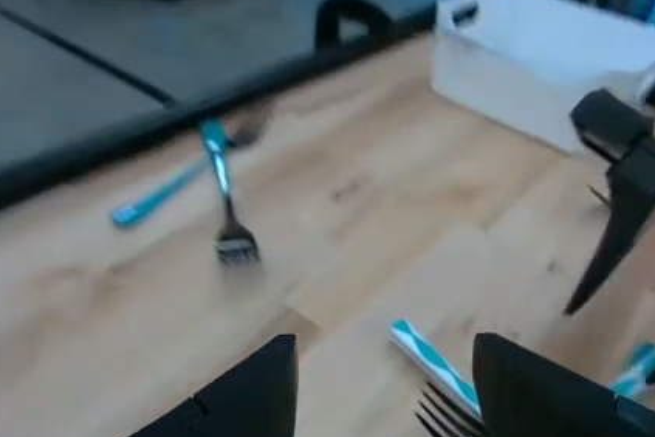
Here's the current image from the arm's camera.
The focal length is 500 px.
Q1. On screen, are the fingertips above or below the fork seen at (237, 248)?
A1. below

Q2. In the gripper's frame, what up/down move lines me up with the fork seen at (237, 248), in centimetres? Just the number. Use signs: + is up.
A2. -4.3

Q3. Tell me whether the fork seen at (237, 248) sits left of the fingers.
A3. yes

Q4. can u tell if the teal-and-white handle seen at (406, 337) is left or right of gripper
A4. right

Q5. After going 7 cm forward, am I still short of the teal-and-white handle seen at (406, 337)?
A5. yes

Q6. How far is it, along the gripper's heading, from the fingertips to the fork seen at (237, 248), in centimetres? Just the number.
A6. 21.6

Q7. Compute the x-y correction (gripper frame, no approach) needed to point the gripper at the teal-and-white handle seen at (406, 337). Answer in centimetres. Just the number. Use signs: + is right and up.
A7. 2.5, -7.1

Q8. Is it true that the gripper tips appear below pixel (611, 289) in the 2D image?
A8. yes

